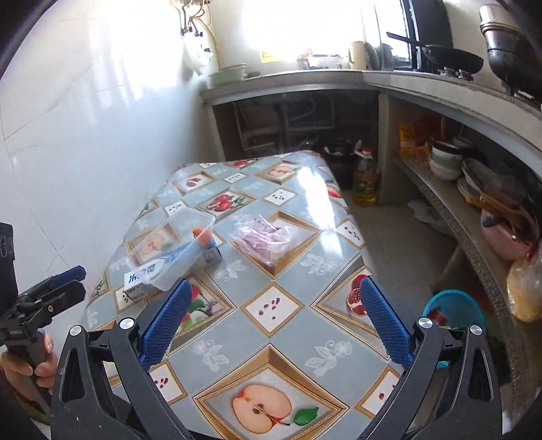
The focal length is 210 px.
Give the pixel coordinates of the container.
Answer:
(172, 250)

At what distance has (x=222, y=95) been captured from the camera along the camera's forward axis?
1.012 m

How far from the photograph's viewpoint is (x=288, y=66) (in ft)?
4.218

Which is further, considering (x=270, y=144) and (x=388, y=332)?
(x=270, y=144)

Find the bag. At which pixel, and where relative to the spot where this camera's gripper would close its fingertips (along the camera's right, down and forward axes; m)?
(264, 240), offset (-0.024, -0.004, 0.256)

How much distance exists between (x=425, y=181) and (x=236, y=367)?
0.861 m

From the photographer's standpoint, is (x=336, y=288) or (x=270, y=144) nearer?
(x=336, y=288)

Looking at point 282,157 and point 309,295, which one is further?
point 282,157

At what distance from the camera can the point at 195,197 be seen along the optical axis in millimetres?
578

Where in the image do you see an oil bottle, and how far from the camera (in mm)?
(366, 175), 1059 mm

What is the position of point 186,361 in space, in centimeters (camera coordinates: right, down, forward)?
(-12.5, 19.2, 22.3)

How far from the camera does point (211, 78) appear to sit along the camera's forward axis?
101.0 centimetres

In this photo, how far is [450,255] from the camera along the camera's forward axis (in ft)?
2.538

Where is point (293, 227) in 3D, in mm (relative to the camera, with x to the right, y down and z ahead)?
(32, 9, 401)

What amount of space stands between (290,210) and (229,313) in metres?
0.258

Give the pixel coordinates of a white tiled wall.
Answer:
(84, 135)

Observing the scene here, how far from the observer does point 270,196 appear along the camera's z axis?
20.34 inches

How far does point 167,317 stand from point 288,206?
405mm

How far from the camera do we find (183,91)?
0.816 metres

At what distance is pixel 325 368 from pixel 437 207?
70.0 cm

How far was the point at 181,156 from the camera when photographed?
84.6 cm

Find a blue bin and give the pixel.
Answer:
[454,311]
